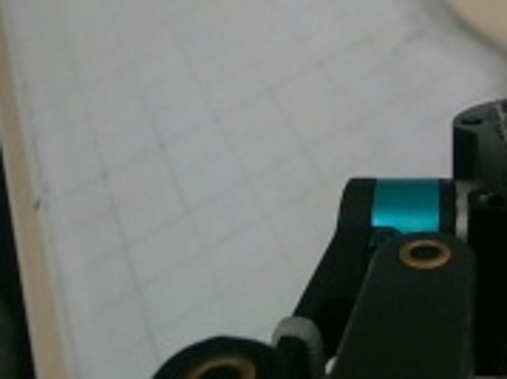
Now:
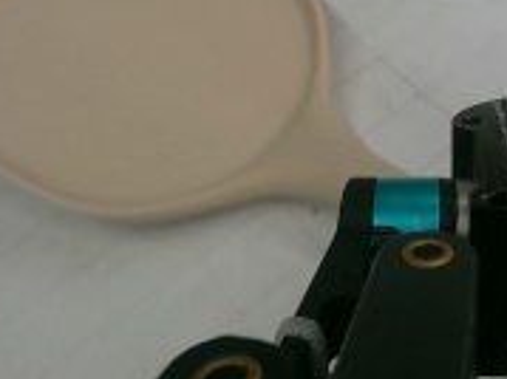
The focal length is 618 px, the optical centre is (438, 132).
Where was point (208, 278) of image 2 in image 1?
out of view
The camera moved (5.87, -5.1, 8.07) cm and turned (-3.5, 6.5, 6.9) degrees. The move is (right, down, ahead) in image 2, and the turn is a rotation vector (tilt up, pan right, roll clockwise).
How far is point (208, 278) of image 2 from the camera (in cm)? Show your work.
Match in image 1: out of view, so can't triangulate
Estimated depth ≈ 14.6 cm
